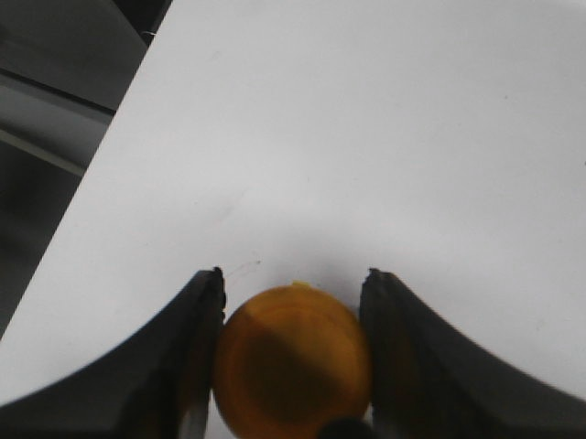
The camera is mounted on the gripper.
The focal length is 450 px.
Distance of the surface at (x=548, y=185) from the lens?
7.1in
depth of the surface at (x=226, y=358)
4.3in
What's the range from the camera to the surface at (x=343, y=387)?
4.1in
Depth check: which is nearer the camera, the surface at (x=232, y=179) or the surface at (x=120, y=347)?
The surface at (x=120, y=347)
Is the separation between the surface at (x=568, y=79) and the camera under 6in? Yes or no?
No
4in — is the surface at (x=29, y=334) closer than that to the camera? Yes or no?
No
